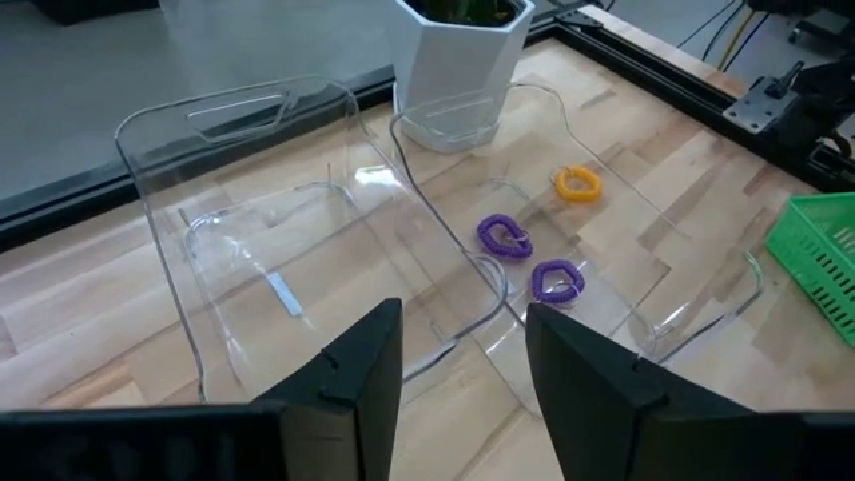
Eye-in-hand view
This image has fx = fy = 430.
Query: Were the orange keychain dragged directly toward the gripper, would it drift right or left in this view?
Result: left
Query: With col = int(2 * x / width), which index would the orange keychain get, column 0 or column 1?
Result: column 1
